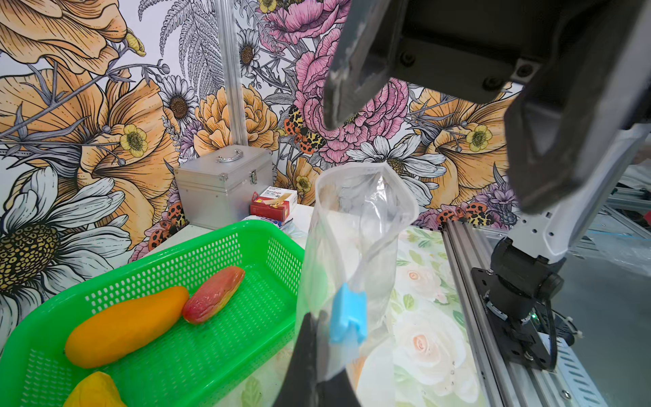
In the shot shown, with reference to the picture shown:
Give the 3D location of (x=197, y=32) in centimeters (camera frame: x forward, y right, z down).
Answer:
(61.1, -32.5, -41.2)

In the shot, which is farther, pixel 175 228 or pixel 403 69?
pixel 175 228

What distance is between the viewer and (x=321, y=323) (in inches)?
3.27

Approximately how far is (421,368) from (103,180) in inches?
25.90

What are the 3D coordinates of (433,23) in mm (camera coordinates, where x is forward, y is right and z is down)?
(108, 54, -77)

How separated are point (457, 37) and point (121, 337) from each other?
487 mm

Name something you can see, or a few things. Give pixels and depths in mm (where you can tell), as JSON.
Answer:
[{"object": "blue slider", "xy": [349, 317]}, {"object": "orange mango", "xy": [127, 324], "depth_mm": 337}]

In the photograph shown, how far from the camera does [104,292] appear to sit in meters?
0.359

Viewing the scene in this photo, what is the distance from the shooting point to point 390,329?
1.349 ft

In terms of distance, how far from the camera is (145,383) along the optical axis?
1.065 feet

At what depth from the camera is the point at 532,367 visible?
1.191ft

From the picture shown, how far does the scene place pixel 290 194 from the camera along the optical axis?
75.1 cm

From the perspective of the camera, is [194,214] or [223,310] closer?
[223,310]

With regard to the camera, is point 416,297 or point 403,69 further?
point 416,297

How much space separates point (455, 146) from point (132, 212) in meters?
0.832

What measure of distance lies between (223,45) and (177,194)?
443 millimetres

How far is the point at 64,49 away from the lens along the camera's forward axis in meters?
0.374

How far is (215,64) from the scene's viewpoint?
27.12 inches
